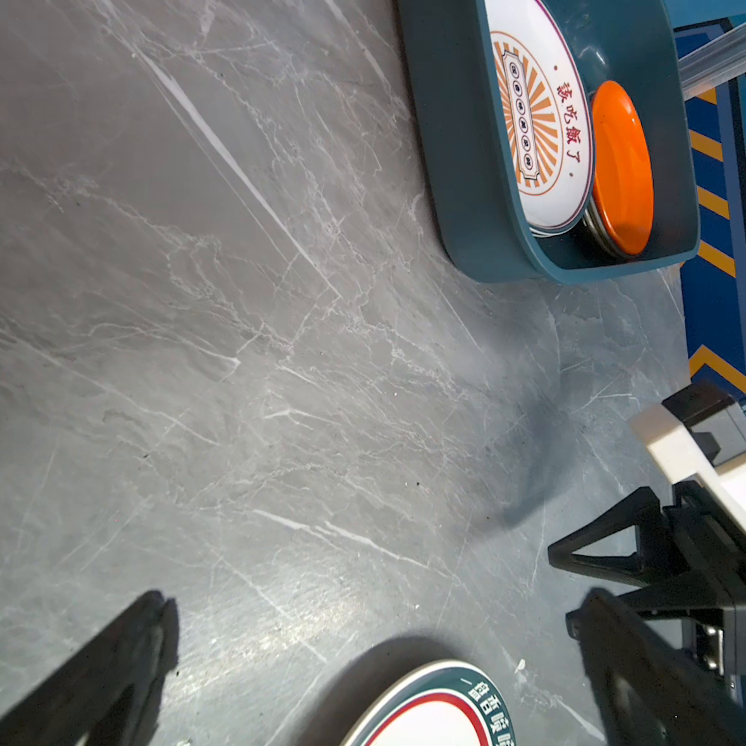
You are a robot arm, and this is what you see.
To grasp the white sunburst plate seen at column 545, row 103, the jaws have to slide right.
Only counting the approach direction, the white sunburst plate seen at column 545, row 103 is forward of the fingertip plane by 333 mm.
